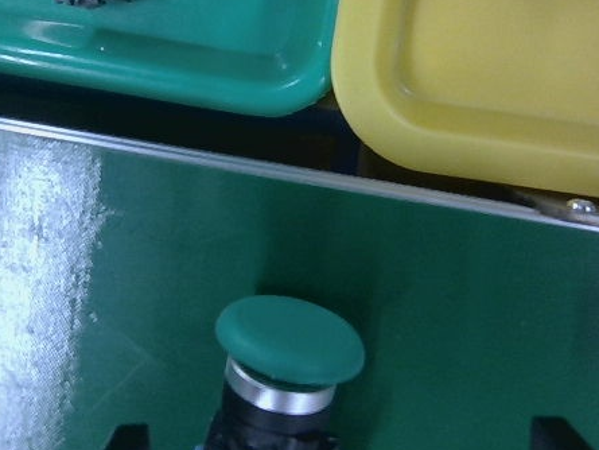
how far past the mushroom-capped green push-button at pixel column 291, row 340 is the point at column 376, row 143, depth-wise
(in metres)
0.043 meters
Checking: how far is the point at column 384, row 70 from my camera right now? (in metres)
0.208 meters
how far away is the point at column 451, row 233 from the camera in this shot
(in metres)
0.173 meters
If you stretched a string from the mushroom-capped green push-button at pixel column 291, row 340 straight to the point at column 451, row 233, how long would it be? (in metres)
0.053 meters
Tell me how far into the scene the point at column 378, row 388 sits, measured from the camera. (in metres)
0.183 meters
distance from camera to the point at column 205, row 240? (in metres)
0.175 meters
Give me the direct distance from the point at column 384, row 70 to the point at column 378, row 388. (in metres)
0.102 meters
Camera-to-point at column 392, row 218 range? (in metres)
0.172 meters
